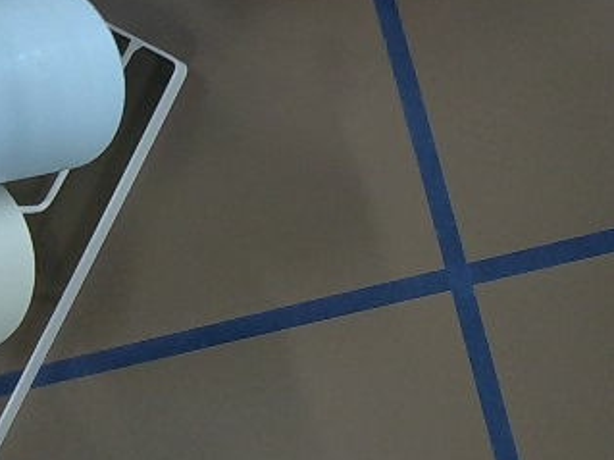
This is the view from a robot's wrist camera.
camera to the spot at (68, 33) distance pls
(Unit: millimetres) 306 millimetres
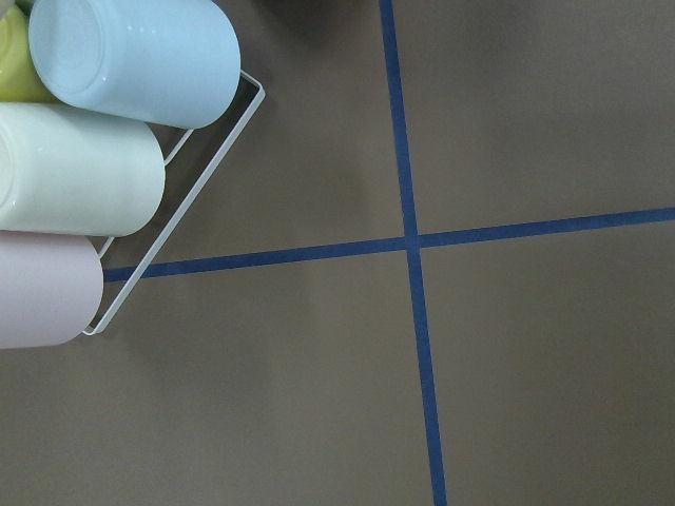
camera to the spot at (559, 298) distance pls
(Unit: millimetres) 365 millimetres
